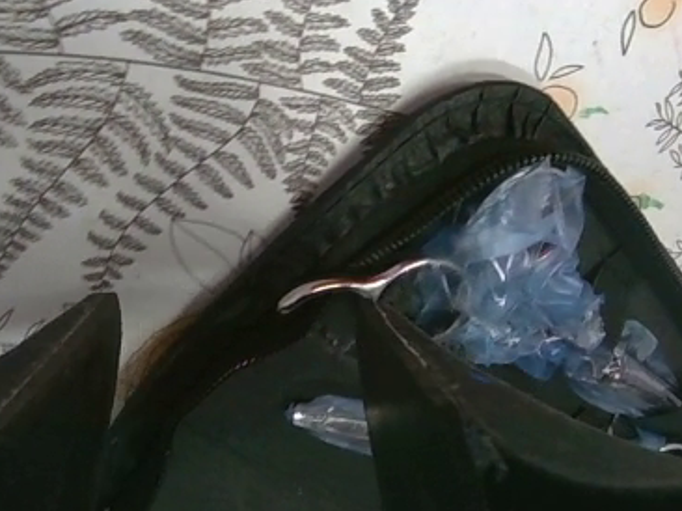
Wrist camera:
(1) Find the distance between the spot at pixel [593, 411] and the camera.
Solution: ~22.0 centimetres
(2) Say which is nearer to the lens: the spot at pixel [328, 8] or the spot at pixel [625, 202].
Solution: The spot at pixel [328, 8]
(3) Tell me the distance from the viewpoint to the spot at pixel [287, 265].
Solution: ~15.5 centimetres
